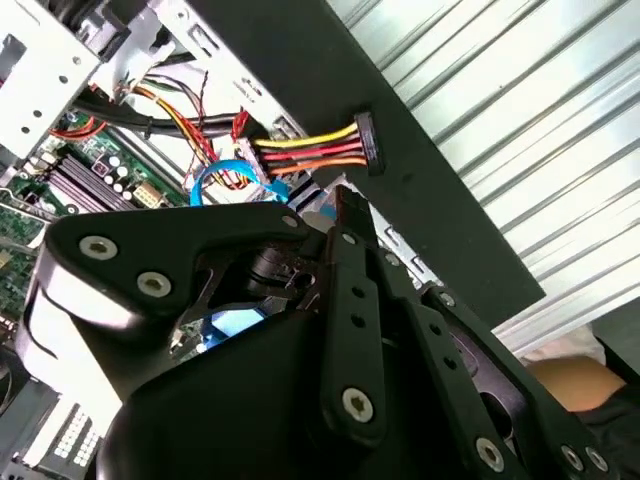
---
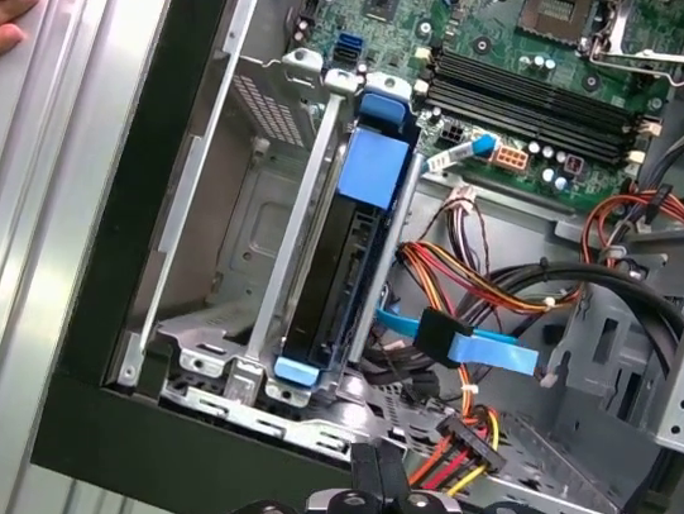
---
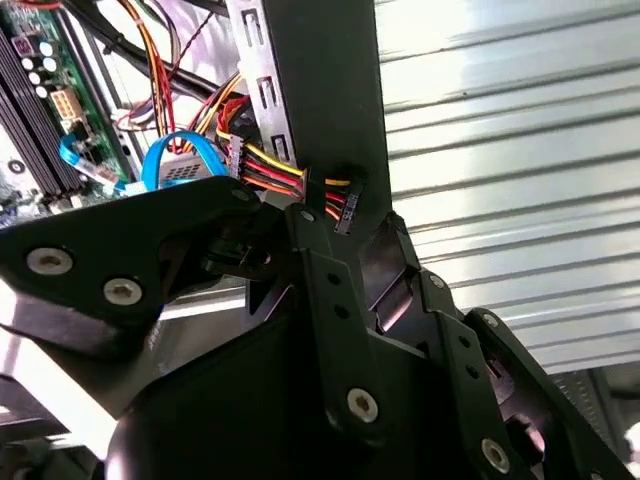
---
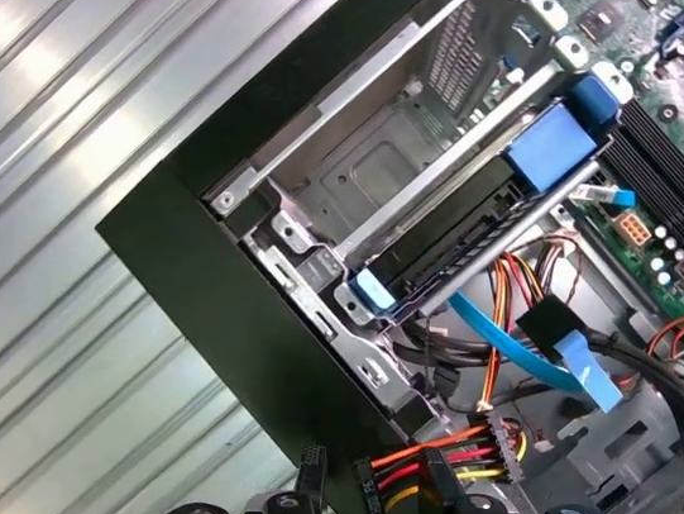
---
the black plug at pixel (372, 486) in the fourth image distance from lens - 16 centimeters
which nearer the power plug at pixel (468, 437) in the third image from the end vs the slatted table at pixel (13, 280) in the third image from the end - The power plug
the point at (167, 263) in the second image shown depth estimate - 19 centimeters
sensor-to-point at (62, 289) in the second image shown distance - 36 centimeters
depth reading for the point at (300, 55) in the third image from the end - 19 centimeters
